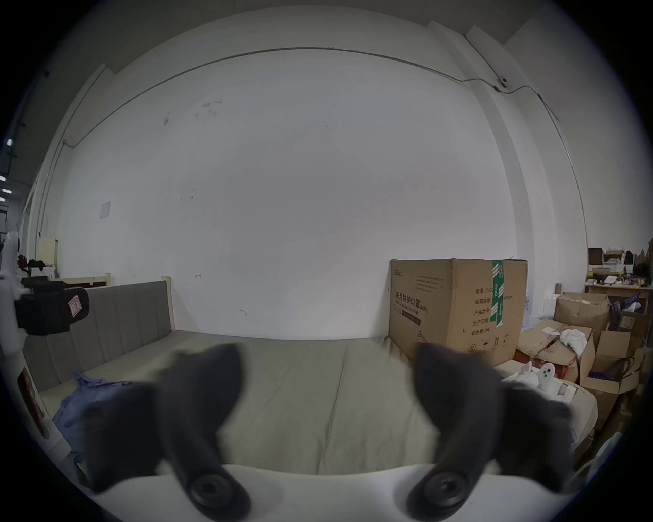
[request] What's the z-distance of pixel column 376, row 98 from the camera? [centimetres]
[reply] It's roughly 116.7cm from the lens.
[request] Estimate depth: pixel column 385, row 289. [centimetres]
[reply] Looks like 117.3cm.
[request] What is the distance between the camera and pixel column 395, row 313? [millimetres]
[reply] Roughly 1083mm.
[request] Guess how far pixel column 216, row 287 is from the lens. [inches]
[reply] Approximately 44.0in.
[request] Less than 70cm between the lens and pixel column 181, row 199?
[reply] Nope.
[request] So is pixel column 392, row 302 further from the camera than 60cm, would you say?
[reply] Yep.
